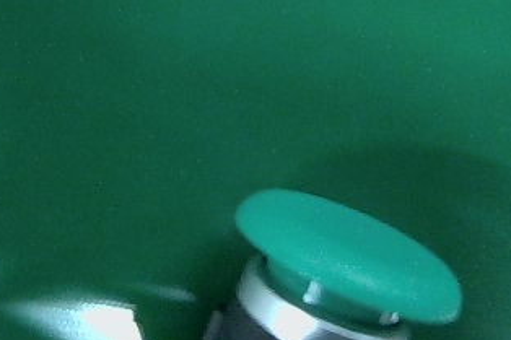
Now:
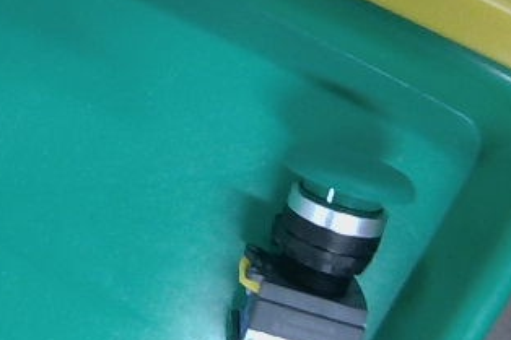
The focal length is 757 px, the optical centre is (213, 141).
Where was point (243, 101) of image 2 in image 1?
out of view
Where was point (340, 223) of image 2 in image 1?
moved
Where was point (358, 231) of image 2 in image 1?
moved
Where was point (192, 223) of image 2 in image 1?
out of view
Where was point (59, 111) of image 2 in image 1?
out of view
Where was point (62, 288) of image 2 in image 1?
out of view
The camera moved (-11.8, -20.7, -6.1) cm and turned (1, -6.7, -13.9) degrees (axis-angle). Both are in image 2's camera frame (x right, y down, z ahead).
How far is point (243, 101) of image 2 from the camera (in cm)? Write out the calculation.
Same point in image 1: out of view, so can't triangulate
Depth by eye ≈ 23.6 cm
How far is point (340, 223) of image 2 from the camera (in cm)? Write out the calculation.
Same point in image 1: it moved, so can't triangulate
Depth by eye ≈ 20.7 cm
